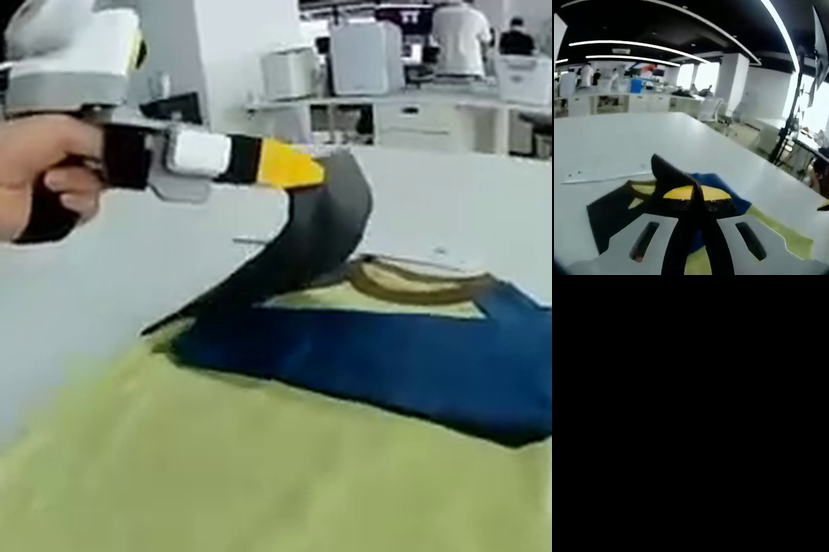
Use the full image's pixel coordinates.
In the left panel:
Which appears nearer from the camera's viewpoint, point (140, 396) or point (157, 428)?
point (157, 428)

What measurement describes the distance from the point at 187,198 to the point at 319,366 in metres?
0.150

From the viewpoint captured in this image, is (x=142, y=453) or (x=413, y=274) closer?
(x=142, y=453)

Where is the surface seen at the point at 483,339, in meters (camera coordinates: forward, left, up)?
(0.356, -0.149, -0.041)

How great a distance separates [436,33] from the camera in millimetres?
4025

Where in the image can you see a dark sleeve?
[274, 272]

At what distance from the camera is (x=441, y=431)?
0.279m

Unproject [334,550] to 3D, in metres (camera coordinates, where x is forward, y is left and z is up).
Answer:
(0.214, -0.026, -0.125)

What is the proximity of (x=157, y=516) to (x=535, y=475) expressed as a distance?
0.665ft

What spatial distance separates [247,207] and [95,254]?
0.229 meters

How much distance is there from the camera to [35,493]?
28.3 centimetres

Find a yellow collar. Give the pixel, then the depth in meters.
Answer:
(416, 284), 0.452 meters

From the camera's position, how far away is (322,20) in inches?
251.88

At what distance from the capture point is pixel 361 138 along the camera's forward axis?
407.9 centimetres

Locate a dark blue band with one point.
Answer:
(436, 366)

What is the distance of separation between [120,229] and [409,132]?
1861mm

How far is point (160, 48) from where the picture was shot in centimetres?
283.6

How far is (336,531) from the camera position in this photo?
0.740 ft

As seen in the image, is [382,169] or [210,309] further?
[382,169]

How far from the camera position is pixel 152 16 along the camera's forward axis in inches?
109.13
